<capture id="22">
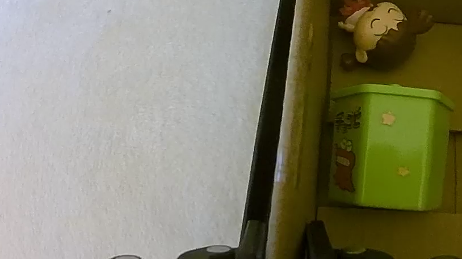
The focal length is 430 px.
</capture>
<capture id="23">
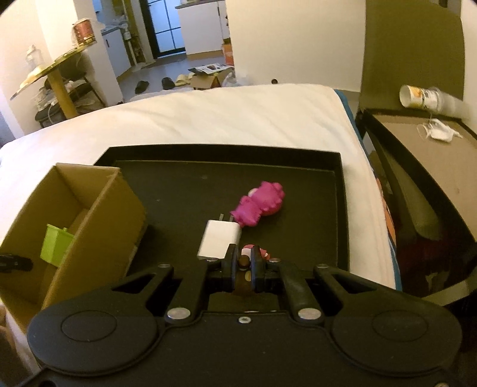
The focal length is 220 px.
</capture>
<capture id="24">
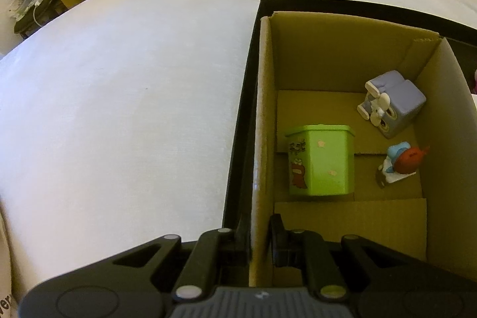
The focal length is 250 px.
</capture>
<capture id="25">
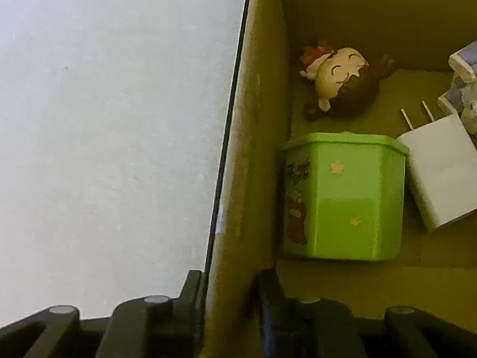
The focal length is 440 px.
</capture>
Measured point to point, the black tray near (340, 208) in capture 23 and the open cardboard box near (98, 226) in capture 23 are 25.9cm apart.
